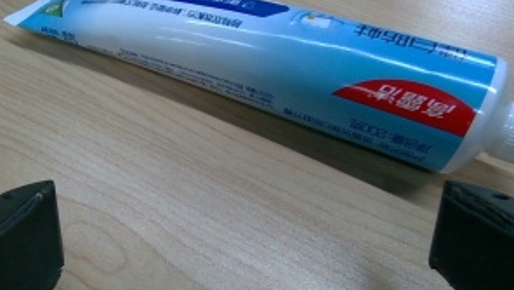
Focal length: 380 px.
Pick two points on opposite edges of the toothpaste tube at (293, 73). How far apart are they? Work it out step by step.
Physical span ≈ 3.5 cm
Edges: (283, 115), (310, 11)
Span in pixels = √((310 - 283)² + (115 - 11)²) = 107 px
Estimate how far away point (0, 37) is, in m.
0.180
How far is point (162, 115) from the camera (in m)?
0.149
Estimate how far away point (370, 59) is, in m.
0.112
